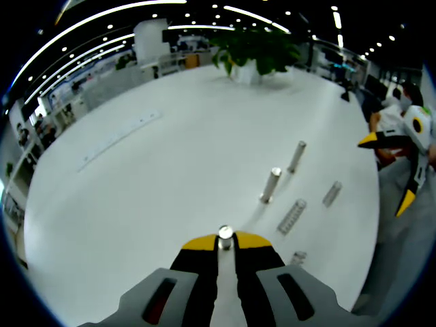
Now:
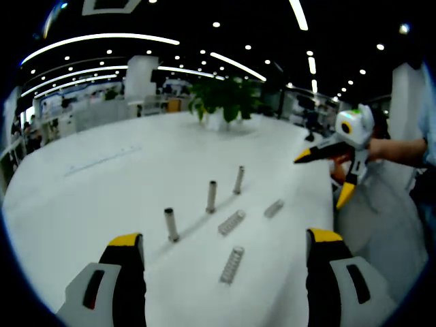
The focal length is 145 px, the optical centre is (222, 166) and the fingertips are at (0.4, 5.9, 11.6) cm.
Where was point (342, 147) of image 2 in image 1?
[405, 140]
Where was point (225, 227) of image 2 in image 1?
[286, 224]
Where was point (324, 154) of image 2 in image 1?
[388, 143]
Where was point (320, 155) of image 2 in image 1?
[385, 144]
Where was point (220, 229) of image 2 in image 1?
[280, 228]
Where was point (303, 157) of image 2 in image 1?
[369, 141]
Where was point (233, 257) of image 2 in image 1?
[295, 262]
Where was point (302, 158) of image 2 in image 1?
[368, 143]
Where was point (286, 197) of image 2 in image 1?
[342, 180]
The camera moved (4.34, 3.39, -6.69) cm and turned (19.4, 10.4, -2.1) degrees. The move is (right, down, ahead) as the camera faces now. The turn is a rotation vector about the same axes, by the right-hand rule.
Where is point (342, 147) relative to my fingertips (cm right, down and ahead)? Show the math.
Same point in image 1: (405, 140)
Lens distortion: too large to triangulate
Estimated depth ≈ 20.2 cm
Right of the camera ≈ 22.7 cm
Down from the camera ≈ -3.6 cm
Offset = (right, down, depth) − fingertips = (22.7, -3.6, 20.2) − (0.4, 5.9, 11.6) = (22.3, -9.5, 8.6) cm
Is that point where the fingertips would close? no
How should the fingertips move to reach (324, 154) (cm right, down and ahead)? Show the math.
Same point in image 1: (388, 143)
Lens distortion: too large to triangulate
Estimated depth ≈ 22.3 cm
Right of the camera ≈ 19.3 cm
Down from the camera ≈ -2.3 cm
Offset = (right, down, depth) − fingertips = (19.3, -2.3, 22.3) − (0.4, 5.9, 11.6) = (18.9, -8.2, 10.7) cm
Is that point where the fingertips would close? no
